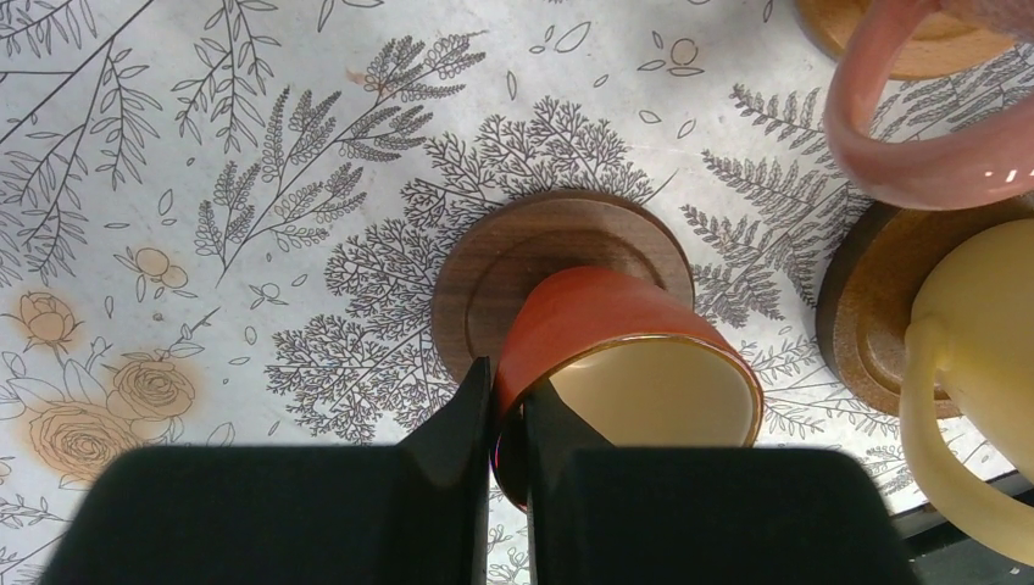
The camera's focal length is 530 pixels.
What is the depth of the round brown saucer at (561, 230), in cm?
17.0
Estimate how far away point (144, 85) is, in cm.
14.2
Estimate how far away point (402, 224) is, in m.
0.166
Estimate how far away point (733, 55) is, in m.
0.149
